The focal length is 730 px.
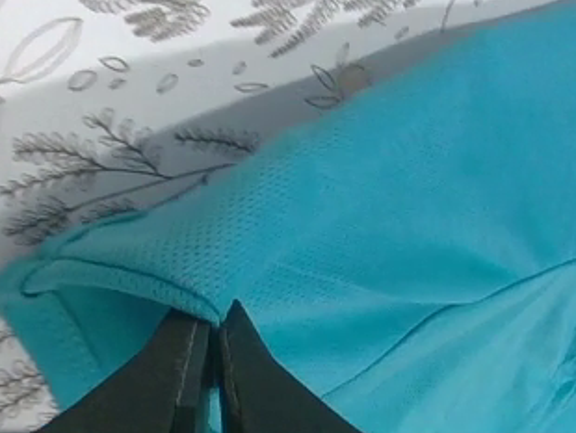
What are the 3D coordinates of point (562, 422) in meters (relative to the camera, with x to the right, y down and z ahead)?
(0.111, 0.084, 0.306)

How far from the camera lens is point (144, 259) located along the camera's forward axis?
0.144 meters

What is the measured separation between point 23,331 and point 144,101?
63mm

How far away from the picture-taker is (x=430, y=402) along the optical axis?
9.85 inches

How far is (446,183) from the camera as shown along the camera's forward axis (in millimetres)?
223

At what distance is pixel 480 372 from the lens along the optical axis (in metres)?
0.261

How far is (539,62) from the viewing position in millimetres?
234

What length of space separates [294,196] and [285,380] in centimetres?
8.3

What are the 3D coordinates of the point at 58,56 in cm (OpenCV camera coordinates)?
(-5.2, -3.6, 16.1)

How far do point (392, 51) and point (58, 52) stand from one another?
97 mm

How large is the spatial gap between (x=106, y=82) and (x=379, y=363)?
12.0 centimetres

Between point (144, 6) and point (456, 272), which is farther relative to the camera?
point (456, 272)

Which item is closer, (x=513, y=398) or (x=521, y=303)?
(x=521, y=303)

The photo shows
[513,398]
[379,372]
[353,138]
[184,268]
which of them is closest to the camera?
[184,268]

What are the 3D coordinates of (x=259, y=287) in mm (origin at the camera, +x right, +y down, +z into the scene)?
(-8, 18, 183)

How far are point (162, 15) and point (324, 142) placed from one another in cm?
5.0

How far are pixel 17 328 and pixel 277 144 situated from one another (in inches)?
3.04

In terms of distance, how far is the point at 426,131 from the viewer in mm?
211

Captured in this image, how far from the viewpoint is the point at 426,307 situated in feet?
0.752

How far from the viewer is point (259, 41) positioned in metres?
0.188

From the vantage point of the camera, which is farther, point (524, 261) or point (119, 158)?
point (524, 261)

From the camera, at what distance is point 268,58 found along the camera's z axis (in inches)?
7.50

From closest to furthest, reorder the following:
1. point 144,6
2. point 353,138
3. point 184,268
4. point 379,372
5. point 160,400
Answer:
point 160,400
point 184,268
point 144,6
point 353,138
point 379,372
